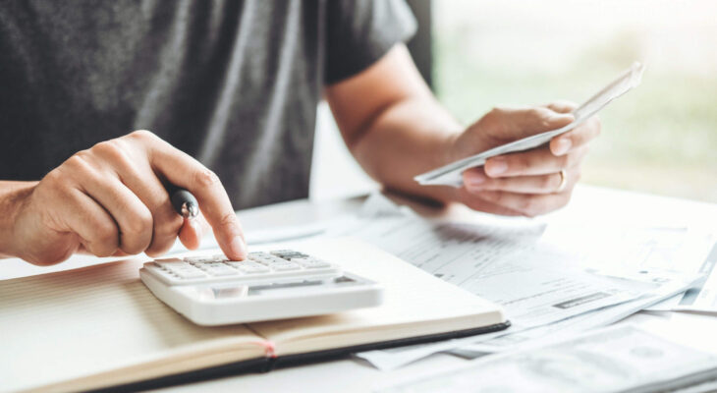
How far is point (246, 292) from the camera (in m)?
0.43
